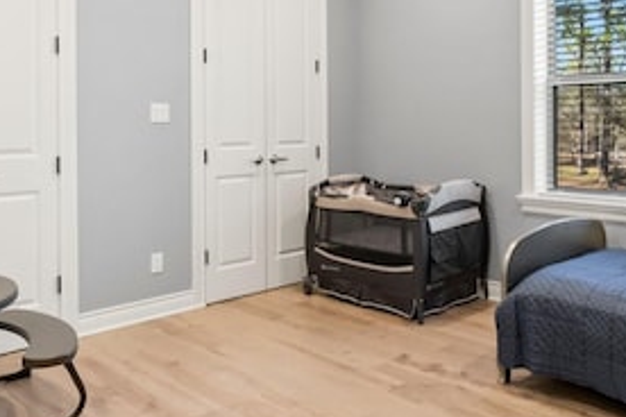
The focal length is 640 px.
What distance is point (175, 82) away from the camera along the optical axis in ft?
13.4

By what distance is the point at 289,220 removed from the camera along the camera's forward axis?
4.74 metres

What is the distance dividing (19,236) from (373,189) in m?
1.94

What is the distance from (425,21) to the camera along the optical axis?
14.3 ft

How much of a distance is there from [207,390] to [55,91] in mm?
1801

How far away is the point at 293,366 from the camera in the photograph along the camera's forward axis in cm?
329

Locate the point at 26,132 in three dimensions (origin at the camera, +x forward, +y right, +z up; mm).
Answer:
(3621, -1447, 421)

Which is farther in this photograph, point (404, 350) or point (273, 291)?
point (273, 291)

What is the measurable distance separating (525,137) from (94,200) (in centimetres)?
253

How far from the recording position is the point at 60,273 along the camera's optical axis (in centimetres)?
381

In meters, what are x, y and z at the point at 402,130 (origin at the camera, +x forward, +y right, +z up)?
(4.65, 0.68, 0.58)

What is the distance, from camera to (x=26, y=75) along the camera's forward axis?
3580mm

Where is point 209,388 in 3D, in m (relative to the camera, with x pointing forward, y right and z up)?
(3.10, -0.42, -0.78)

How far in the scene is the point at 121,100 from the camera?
390 centimetres

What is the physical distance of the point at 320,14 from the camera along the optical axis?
4.70 metres

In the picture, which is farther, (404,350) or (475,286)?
(475,286)

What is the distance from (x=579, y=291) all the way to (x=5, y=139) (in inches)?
115

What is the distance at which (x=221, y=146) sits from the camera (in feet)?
14.2

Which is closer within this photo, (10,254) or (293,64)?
(10,254)

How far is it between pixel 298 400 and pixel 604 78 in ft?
7.80

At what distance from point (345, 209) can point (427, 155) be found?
735 mm
